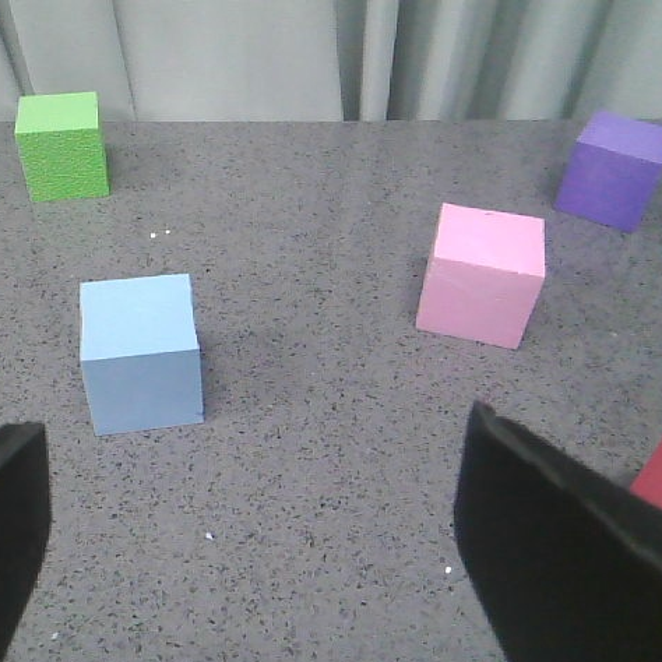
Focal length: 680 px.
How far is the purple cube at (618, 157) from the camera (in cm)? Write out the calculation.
Actual size ≈ 8.1 cm
Edges: (597, 221), (631, 119)
Apparent size = √((631 − 597)² + (221 − 119)²) = 108 px
Distance = focal length × actual size ÷ apparent size = 680 × 8.1 ÷ 108 = 51.0 cm
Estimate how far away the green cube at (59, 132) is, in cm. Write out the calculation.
Actual size ≈ 8.0 cm
Edges: (56, 96), (65, 197)
Apparent size = √((65 − 56)² + (197 − 96)²) = 101 px
Distance = focal length × actual size ÷ apparent size = 680 × 8.0 ÷ 101 = 53.9 cm
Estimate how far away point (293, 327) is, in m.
0.442
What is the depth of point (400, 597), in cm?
31.1
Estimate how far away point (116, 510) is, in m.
0.342
